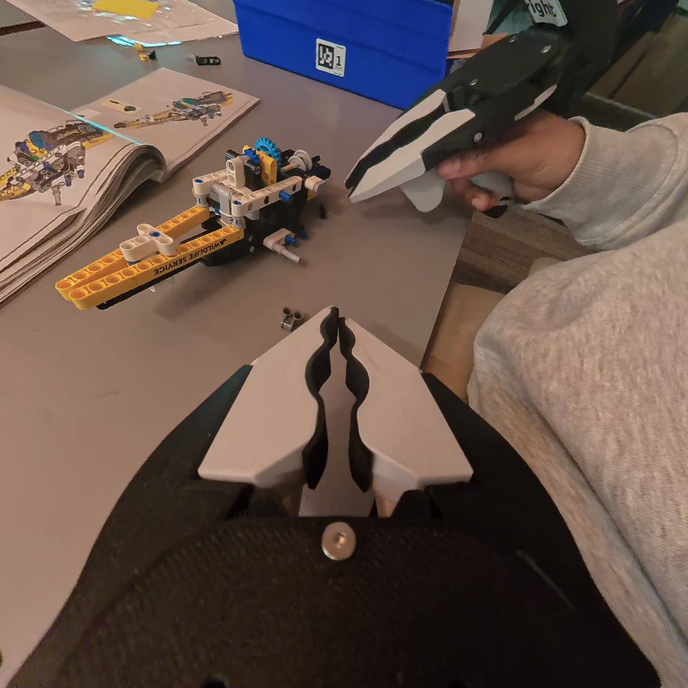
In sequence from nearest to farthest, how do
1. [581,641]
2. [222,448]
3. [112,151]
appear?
[581,641]
[222,448]
[112,151]

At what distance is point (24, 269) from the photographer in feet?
0.602

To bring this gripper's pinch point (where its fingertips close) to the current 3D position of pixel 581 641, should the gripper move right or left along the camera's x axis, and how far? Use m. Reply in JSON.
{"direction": "right", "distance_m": 0.033}

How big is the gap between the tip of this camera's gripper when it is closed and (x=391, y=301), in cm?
8.3

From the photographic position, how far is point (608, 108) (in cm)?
273.9

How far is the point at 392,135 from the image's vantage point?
0.237 metres

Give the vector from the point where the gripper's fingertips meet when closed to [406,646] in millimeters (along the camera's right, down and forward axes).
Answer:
(9, 56, -113)

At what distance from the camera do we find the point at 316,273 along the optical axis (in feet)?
0.744

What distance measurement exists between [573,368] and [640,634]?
94 millimetres

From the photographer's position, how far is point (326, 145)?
0.325m

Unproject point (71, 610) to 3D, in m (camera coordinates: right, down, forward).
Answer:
(-0.043, 0.042, 0.045)

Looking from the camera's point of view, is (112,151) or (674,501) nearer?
(674,501)

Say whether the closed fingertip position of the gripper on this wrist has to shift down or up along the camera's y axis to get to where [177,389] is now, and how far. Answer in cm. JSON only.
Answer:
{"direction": "down", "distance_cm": 4.1}

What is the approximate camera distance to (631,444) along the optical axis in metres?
0.108

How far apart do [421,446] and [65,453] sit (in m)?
0.173

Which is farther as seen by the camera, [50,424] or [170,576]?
[50,424]

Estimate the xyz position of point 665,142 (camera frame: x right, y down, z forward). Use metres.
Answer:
(0.240, -0.150, 0.215)

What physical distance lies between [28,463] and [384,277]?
0.774 feet

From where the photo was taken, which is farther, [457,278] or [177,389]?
[457,278]

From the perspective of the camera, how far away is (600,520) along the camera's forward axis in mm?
118

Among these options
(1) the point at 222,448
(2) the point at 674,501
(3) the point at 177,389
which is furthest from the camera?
(3) the point at 177,389

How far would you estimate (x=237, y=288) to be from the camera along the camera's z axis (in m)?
0.208

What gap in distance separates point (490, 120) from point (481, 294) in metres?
0.127

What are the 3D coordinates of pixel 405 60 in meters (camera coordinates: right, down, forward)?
(0.076, -0.351, 0.357)

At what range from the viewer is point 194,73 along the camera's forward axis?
364mm

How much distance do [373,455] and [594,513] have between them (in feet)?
0.386

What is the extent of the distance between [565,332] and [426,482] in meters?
0.125
